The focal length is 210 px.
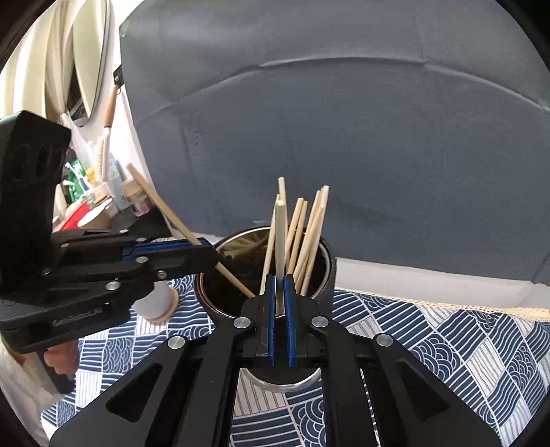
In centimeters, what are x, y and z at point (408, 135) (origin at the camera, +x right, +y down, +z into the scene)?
(15.8, -11.0, 19.5)

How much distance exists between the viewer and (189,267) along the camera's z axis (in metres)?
0.115

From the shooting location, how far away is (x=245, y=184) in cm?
34.8

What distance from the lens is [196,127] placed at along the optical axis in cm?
32.0

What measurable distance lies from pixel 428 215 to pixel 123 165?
75.5 cm

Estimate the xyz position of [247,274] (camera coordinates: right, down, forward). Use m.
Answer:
(-0.026, 0.044, 0.200)

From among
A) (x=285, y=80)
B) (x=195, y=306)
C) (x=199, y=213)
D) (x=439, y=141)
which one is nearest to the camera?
(x=439, y=141)

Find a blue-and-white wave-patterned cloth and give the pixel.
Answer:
(447, 344)

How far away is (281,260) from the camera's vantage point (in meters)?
0.123

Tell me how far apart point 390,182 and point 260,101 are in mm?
203

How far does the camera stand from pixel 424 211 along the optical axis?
0.236 metres

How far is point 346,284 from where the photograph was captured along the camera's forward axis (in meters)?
0.344

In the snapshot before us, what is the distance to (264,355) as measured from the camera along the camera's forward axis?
0.065 meters

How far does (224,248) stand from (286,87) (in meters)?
0.209

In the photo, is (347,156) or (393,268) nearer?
(347,156)

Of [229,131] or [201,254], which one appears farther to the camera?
[229,131]

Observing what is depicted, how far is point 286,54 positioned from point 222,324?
11.14 inches

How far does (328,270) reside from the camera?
139mm
